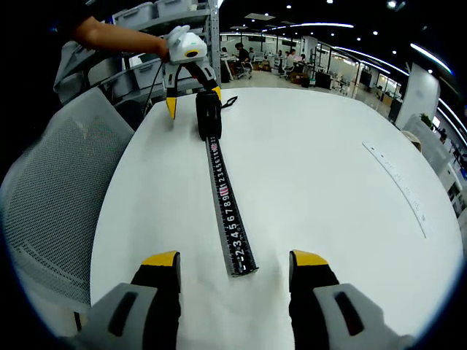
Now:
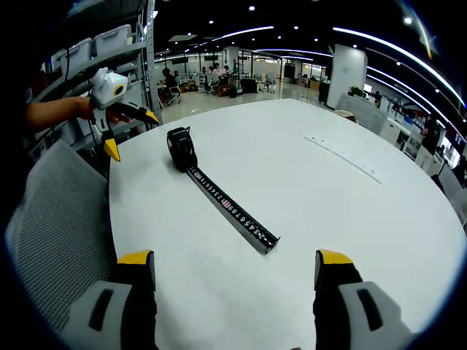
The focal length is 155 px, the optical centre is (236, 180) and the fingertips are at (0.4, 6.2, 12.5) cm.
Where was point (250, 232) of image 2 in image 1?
[228, 239]
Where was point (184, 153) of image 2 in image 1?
[206, 119]
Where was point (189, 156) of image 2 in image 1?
[212, 122]
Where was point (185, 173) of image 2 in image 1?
[204, 142]
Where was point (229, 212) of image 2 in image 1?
[220, 203]
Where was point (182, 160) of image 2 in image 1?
[204, 126]
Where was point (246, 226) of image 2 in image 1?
[228, 229]
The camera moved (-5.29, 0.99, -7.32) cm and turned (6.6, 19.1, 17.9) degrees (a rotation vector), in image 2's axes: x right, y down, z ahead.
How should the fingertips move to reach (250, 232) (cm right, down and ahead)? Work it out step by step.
Match in image 1: (228, 239)
Lens distortion: small
With the camera's turn undone = (228, 239) rotated by (-6.6, -19.1, -17.9) degrees = (197, 273)
Parallax in x = 197 - 250 = -53 px
Pixels from centre = 197 - 236 = -39 px
Depth = (focal length × move right - pixels from centre × move ahead) / parallax = (155 × (-5.29) - (-39) × (-7.32)) / (-53) = (-819.95 - 285.48) / (-53) = -1105.43 / (-53) = 20.9 cm
Right of the camera ≈ 2.0 cm
Down from the camera ≈ 7.3 cm
From the fingertips = (right, down, depth) - fingertips = (2.0, 7.3, 20.9) - (0.4, 6.2, 12.5) = (1.6, 1.1, 8.4) cm
Between the fingers? no
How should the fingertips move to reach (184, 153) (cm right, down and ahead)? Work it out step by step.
Match in image 1: (206, 119)
Lens distortion: small
With the camera's turn undone = (206, 119) rotated by (-6.6, -19.1, -17.9) degrees = (132, 153)
Parallax in x = 132 - 184 = -52 px
Pixels from centre = 132 - 236 = -104 px
Depth = (focal length × move right - pixels from centre × move ahead) / parallax = (155 × (-5.29) - (-104) × (-7.32)) / (-52) = (-819.95 - 761.28) / (-52) = -1581.23 / (-52) = 30.4 cm
Right of the camera ≈ -10.8 cm
Down from the camera ≈ -5.6 cm
From the fingertips = (right, down, depth) - fingertips = (-10.8, -5.6, 30.4) - (0.4, 6.2, 12.5) = (-11.2, -11.8, 17.9) cm
Between the fingers? no
